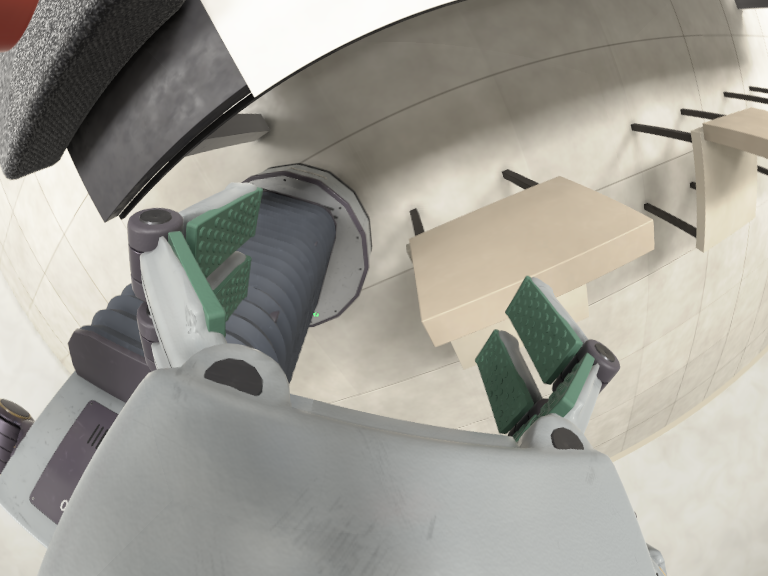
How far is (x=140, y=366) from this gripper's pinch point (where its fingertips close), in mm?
327

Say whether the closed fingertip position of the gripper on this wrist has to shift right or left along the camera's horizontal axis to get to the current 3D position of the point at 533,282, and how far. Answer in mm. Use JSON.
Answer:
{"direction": "right", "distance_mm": 62}

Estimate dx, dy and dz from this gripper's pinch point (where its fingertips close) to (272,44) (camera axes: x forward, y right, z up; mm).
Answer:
(190, -152, 332)

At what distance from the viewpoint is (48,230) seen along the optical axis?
1.19 m

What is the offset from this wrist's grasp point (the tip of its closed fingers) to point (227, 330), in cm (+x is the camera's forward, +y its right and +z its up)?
(26.0, -21.3, -5.9)

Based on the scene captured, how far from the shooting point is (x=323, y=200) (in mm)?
927

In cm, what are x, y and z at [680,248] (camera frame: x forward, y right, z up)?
(121.5, 169.8, 22.6)

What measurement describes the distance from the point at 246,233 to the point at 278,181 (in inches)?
35.03

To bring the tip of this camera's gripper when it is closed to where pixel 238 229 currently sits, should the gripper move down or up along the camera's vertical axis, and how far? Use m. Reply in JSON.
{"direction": "up", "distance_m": 0.019}

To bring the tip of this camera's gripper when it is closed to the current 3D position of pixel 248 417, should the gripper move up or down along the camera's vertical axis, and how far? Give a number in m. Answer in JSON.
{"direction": "down", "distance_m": 0.016}

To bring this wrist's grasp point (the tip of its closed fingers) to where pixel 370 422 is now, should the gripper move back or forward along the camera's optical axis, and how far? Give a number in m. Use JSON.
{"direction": "back", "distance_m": 0.086}

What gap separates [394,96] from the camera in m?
0.98

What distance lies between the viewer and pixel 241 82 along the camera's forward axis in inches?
13.67

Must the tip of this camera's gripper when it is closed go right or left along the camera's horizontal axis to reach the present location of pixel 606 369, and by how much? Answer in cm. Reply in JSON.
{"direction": "right", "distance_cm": 6.9}

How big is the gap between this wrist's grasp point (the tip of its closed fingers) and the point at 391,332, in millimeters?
1382

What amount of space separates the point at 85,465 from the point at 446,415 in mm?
1865

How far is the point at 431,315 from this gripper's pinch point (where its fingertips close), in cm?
36.3

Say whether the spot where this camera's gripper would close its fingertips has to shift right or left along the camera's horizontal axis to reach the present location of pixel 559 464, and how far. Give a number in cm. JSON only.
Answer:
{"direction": "right", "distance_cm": 2.8}

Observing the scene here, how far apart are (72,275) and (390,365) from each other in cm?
219.5

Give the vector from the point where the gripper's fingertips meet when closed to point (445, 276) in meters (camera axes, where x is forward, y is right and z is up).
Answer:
(0.429, 0.111, 0.019)
